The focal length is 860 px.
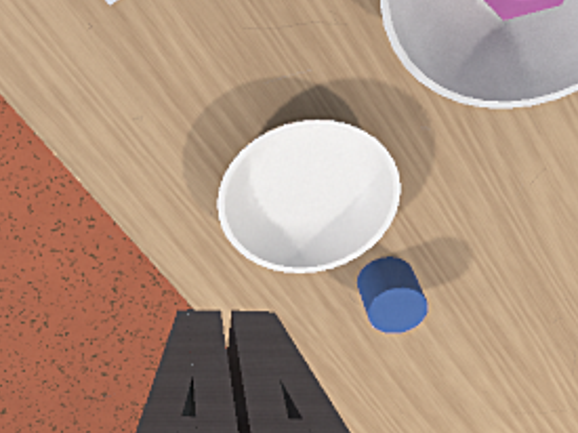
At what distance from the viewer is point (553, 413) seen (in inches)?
20.67

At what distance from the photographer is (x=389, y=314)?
17.05 inches

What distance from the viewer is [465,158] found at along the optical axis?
0.419 m

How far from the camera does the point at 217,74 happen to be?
0.375 m

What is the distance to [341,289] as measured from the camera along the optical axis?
0.453 meters

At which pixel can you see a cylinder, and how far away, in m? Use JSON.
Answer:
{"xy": [391, 295], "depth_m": 0.427}

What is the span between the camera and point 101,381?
1.515m
